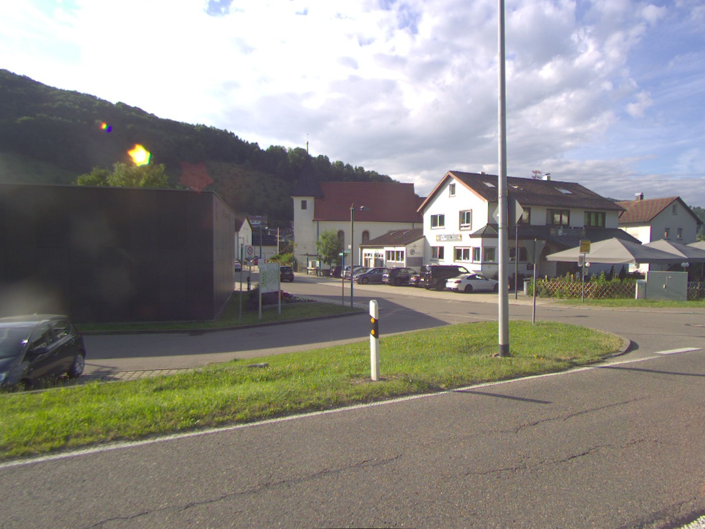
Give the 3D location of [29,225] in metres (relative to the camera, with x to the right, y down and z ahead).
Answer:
(-13.31, -1.57, 18.41)

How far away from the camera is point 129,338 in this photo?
588 inches

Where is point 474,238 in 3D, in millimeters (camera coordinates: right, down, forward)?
(10019, -2015, 35237)

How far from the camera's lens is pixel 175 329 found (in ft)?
54.6

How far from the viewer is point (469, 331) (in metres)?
12.2

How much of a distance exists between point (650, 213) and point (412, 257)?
27.3 meters

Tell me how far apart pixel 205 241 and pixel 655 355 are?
17.4 meters

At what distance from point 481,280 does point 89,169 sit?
56199 mm

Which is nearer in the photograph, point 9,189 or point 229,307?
point 9,189

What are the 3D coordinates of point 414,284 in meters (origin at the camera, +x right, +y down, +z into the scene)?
(5.37, 1.64, 36.96)

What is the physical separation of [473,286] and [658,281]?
12079mm

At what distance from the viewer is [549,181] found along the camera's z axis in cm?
4382

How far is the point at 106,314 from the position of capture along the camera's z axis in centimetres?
1915

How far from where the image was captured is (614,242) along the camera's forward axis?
26.8m

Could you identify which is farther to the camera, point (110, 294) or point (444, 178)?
point (444, 178)

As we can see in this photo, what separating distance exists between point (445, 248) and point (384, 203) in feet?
98.0

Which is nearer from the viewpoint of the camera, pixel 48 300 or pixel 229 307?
pixel 48 300

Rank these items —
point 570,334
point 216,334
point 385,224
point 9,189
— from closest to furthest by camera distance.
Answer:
1. point 570,334
2. point 216,334
3. point 9,189
4. point 385,224

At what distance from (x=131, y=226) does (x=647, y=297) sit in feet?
82.4

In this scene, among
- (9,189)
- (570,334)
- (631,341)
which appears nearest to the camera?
(631,341)

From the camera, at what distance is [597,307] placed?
1928cm

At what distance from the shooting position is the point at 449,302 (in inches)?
876

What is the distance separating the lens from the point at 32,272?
1853cm
